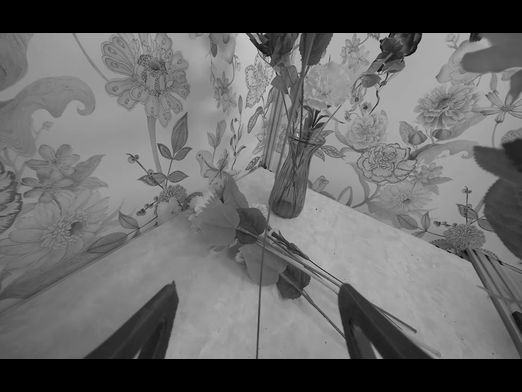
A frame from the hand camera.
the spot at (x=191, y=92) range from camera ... 0.389 meters
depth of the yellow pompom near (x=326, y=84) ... 0.270 meters
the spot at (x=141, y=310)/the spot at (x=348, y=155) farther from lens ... the spot at (x=348, y=155)
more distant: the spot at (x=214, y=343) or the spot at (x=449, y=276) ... the spot at (x=449, y=276)
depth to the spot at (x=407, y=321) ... 0.345 meters
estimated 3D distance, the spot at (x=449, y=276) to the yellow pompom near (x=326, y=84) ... 0.548 meters
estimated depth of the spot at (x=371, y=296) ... 0.372 meters
